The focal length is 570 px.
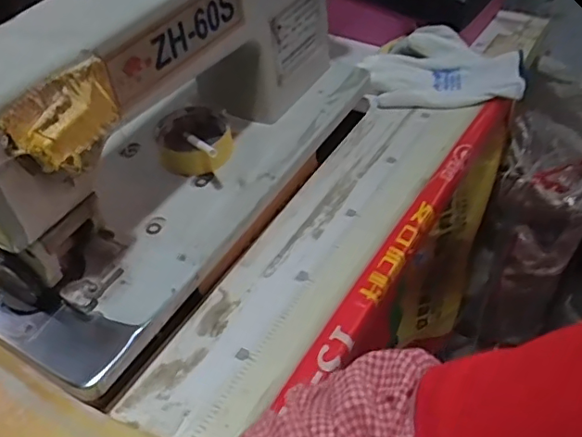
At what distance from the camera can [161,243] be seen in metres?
0.530

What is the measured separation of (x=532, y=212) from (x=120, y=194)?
0.659 m

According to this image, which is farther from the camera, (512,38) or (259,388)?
(512,38)

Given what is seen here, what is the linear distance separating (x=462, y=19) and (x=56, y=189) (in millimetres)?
619

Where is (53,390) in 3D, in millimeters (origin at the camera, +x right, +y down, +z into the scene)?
(-189, 137, 452)

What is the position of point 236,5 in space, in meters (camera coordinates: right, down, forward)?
(-0.050, -0.196, 0.522)

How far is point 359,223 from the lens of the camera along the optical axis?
61.3 centimetres

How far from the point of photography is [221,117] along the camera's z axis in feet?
2.051

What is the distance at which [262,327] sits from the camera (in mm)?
523

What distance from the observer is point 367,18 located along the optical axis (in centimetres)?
84.6

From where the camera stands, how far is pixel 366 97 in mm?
747

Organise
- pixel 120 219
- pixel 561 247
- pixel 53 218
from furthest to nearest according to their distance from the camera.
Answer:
pixel 561 247, pixel 120 219, pixel 53 218

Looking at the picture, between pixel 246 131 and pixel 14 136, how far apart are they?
0.298 m

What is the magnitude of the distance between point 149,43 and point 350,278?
286 mm

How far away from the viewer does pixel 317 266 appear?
0.574 m

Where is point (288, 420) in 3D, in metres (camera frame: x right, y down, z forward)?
(-0.001, 0.103, 0.290)

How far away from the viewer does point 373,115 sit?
74.9 centimetres

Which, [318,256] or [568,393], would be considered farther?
[318,256]

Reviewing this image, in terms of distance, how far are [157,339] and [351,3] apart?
0.584m

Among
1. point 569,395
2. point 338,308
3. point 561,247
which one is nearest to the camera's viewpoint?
point 569,395

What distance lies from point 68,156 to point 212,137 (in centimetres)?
25.9

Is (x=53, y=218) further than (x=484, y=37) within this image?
No

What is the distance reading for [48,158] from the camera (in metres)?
0.385
